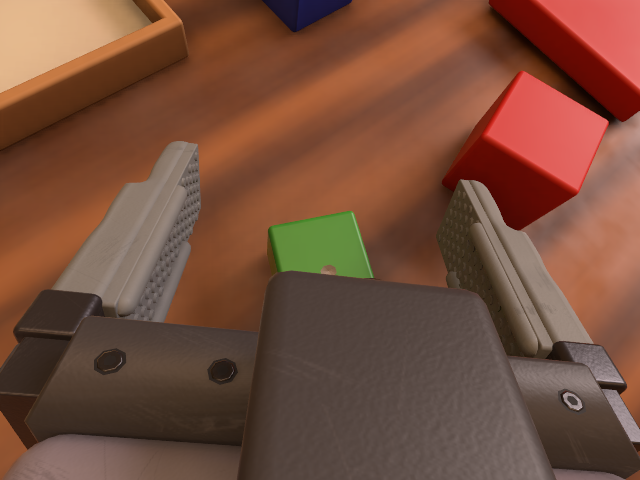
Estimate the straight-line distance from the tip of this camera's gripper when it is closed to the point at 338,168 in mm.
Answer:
44

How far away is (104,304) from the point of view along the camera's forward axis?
87 millimetres

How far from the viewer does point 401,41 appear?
231mm

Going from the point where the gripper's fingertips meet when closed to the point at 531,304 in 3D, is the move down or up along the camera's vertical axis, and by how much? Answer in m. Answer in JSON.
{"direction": "down", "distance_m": 0.034}

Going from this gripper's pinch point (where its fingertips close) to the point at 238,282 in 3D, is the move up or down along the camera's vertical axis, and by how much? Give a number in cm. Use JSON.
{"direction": "down", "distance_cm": 3.6}

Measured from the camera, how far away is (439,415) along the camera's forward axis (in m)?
0.043

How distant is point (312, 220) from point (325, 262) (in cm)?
1.7

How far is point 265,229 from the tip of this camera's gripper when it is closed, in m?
0.039

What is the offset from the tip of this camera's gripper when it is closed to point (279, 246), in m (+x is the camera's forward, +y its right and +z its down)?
(-0.009, -0.017, 0.020)

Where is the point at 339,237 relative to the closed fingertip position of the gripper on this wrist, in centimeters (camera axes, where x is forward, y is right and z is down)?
(-0.5, 0.5, 1.7)

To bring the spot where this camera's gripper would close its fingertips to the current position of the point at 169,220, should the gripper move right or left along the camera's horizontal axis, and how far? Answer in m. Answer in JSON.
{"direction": "left", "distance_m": 0.043}

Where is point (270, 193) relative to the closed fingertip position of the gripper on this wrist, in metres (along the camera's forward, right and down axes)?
(0.031, -0.025, -0.003)

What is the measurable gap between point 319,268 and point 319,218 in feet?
0.064

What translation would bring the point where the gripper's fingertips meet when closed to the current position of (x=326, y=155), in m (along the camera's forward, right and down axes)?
(0.042, 0.001, -0.023)

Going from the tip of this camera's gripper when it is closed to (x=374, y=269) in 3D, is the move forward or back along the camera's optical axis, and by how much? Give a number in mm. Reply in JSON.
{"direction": "forward", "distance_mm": 25}

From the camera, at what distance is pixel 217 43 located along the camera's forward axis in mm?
214

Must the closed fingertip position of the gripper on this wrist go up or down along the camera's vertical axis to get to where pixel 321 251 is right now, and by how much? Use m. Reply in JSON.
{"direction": "down", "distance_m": 0.022}

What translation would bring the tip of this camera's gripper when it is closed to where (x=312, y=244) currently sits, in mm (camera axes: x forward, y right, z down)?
(-7, -5, 19)

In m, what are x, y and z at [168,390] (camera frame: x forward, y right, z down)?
(0.063, -0.023, 0.023)

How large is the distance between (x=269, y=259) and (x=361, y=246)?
0.131 ft
